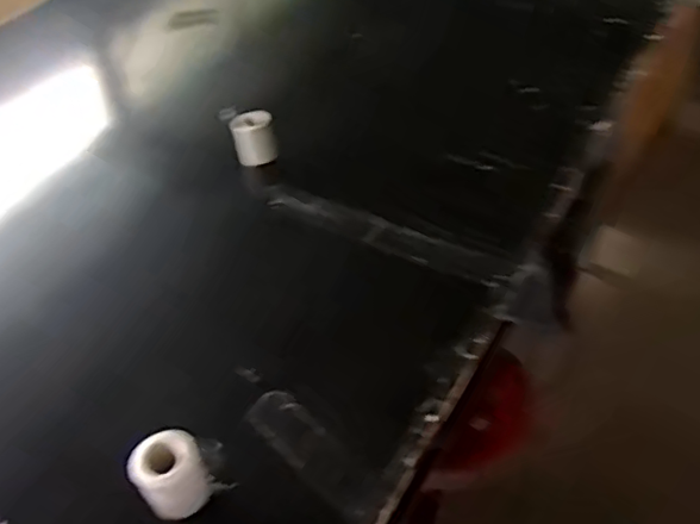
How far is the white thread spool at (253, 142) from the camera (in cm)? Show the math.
Opposite edges: (247, 111), (260, 166)
Real span ~ 7.8 cm
Span in the image = sqrt((260 - 247)**2 + (166 - 111)**2) = 57 px
Focal length ~ 690 px
Depth = focal length * real span / span in the image = 690 * 7.8 / 57 = 94.4 cm
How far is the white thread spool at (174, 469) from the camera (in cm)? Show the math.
Opposite edges: (152, 434), (185, 518)
Real span ~ 8.0 cm
Span in the image = sqrt((185 - 152)**2 + (518 - 434)**2) = 90 px
Depth = focal length * real span / span in the image = 690 * 8.0 / 90 = 61.3 cm
